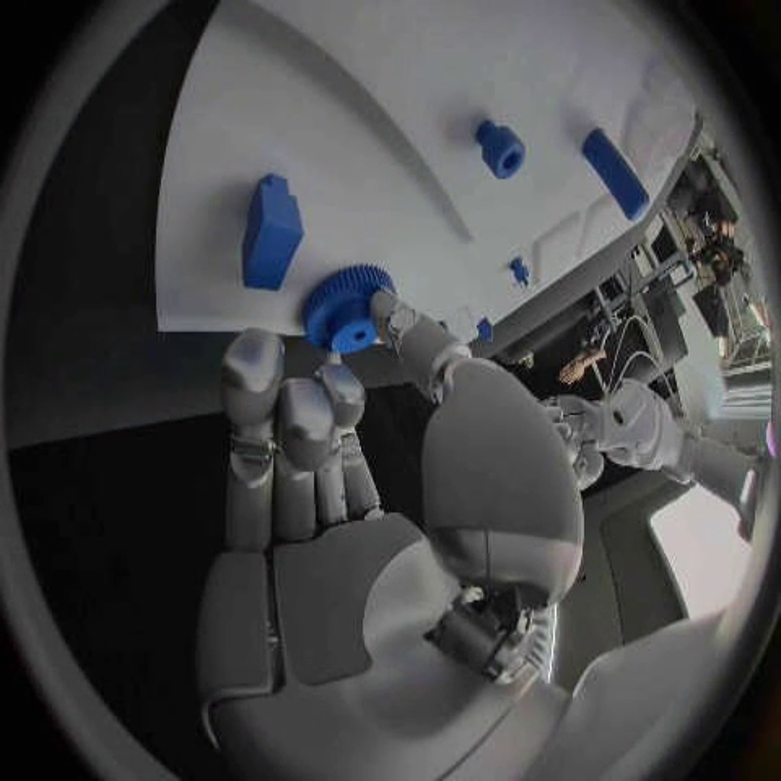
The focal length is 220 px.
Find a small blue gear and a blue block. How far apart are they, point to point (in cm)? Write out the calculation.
Small blue gear: pixel (337, 318), depth ≈ 11.5 cm
Blue block: pixel (275, 231), depth ≈ 4.7 cm
Difference across the image ≈ 0.3 cm
Depth difference = 11.5 − 4.7 = 6.8 cm
Total distance = √(difference across the image² + depth difference²) = √(0.3² + 6.8²) = 6.8 cm
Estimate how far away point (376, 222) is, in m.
0.089
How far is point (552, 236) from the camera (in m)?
0.138
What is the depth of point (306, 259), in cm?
9.1
